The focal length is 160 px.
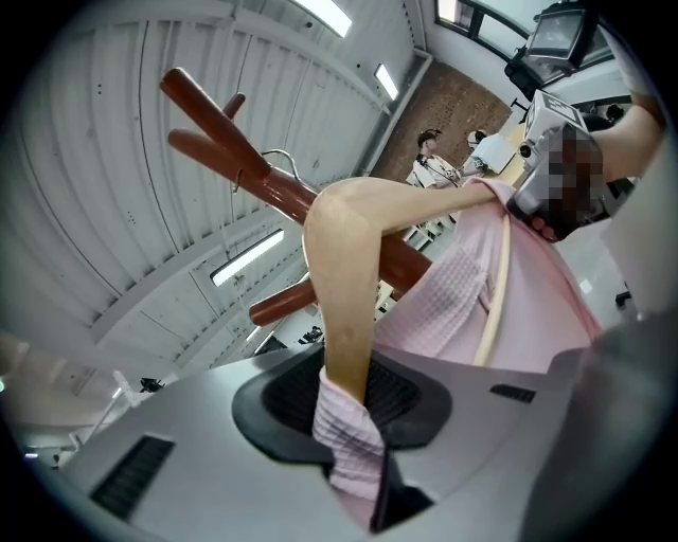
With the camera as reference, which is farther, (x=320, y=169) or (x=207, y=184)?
(x=320, y=169)

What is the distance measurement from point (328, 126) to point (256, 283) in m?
3.254

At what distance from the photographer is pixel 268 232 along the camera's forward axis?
247.6cm

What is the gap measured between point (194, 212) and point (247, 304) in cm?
230.1

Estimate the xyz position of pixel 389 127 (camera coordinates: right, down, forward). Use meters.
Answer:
(1.303, -3.703, 3.256)

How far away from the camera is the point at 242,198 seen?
157.7 cm

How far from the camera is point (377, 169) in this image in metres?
4.228

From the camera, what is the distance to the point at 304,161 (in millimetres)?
2157

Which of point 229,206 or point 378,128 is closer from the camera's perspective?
point 229,206

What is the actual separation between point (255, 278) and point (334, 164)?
2895mm

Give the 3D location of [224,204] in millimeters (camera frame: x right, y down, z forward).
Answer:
(-1210, -681, 1406)

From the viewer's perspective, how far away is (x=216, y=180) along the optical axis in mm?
1144

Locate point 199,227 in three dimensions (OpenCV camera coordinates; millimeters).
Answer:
(-1396, -425, 1277)

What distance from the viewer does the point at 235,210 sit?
5.262 ft

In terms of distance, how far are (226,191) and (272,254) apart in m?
1.896

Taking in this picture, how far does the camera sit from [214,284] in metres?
1.483

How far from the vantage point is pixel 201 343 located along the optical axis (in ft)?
7.023

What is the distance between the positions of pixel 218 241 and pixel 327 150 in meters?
2.321

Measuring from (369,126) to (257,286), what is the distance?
4.430 metres

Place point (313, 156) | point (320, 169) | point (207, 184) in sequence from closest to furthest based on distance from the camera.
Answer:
point (207, 184), point (313, 156), point (320, 169)

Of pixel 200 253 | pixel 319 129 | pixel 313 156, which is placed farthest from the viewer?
pixel 313 156

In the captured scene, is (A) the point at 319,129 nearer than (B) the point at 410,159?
Yes

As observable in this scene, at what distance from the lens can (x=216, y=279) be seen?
4.855 ft
